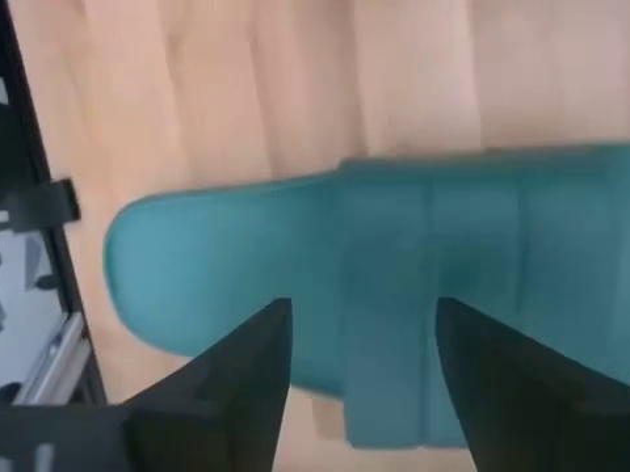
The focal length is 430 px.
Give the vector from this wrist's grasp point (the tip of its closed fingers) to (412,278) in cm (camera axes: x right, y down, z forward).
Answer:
(1.4, -0.7, 1.5)

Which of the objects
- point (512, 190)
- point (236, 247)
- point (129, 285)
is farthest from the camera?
point (129, 285)

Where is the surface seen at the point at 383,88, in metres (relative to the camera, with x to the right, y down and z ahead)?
(0.028, -0.059, 0.170)

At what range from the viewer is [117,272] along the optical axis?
0.227m

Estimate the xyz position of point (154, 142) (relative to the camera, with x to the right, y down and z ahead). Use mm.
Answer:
(-83, -49, 224)

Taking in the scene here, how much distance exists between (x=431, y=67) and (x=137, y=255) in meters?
0.165

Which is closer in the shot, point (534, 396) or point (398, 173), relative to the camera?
point (534, 396)

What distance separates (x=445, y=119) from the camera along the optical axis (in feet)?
0.535

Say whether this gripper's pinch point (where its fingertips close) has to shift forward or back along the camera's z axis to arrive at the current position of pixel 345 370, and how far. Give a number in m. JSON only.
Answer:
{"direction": "forward", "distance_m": 0.024}

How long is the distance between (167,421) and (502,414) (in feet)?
0.199

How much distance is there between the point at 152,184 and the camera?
0.229 m

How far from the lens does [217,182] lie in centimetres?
21.2

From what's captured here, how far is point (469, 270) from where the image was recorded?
0.121m

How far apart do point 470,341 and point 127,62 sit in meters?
0.216

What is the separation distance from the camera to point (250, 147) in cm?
20.1

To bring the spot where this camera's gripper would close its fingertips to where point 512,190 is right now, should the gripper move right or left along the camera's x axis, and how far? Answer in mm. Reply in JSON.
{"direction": "right", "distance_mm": 41}

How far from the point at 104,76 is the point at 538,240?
22.5 cm

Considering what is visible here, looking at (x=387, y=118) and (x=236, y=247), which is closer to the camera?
(x=387, y=118)

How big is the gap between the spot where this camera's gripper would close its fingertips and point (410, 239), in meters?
0.026

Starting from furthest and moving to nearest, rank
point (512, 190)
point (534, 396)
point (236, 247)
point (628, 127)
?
point (236, 247), point (628, 127), point (512, 190), point (534, 396)

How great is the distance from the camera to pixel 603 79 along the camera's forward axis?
14.0 centimetres

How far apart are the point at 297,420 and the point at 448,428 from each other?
109mm

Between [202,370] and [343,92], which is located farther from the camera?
[343,92]

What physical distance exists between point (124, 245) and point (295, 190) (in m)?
0.104

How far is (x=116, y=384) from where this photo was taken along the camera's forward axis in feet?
0.900

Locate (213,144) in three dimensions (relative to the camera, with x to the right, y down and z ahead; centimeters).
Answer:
(-4.9, -4.4, 20.9)

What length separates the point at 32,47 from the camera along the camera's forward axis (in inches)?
9.70
